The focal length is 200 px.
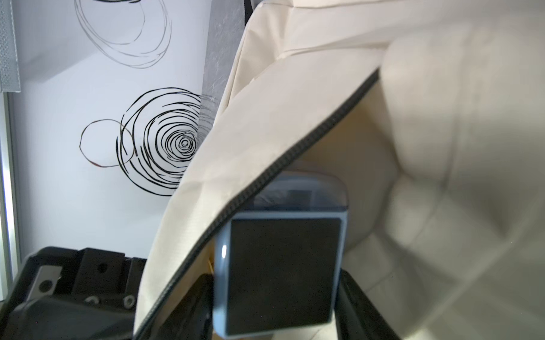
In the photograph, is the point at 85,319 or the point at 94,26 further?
the point at 94,26

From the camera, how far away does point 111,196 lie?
57.1cm

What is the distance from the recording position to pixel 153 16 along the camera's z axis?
512mm

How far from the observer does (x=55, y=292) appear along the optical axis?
0.120m

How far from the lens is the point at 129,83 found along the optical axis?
52.5 centimetres

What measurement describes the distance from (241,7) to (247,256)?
418 mm

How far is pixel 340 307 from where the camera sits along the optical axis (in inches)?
2.95

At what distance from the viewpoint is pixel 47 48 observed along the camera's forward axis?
1.430ft

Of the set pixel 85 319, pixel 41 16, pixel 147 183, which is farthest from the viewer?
pixel 147 183

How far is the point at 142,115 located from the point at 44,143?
0.211 meters

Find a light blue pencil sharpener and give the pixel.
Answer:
[280,269]

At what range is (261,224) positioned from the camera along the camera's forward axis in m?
0.074

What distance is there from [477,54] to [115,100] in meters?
0.670

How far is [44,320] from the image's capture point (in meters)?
0.090

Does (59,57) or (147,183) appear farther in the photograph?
(147,183)

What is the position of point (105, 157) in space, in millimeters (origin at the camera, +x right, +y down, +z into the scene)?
(-448, -30, 541)

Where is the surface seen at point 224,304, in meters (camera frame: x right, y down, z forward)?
(-0.017, 0.046, 0.074)

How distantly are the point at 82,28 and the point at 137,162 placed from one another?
0.309 metres
